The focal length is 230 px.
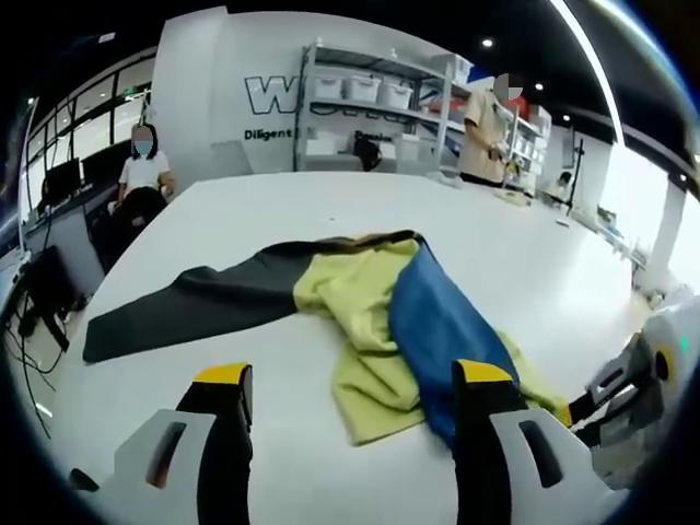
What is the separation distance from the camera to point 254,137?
2.057 metres

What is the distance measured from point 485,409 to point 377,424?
0.119m

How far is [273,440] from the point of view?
0.130 meters

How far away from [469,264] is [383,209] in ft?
0.923

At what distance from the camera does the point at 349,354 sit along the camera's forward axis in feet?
0.684

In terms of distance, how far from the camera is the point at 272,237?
0.402 metres

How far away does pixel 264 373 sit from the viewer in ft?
0.595

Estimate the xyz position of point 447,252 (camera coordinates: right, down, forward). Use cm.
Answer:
(17.6, -2.0, 42.0)

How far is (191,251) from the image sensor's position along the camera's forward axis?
1.108 feet

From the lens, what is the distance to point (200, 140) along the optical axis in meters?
1.738

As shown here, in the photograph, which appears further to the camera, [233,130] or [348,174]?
[233,130]

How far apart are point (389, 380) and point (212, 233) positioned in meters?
0.417

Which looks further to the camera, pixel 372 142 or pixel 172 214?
pixel 372 142

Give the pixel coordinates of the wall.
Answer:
(235,76)

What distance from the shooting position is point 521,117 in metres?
2.908

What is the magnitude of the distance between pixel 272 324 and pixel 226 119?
253.2 cm

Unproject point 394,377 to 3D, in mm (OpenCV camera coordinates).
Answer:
(33, 99, 180)

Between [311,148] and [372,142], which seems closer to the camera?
[311,148]
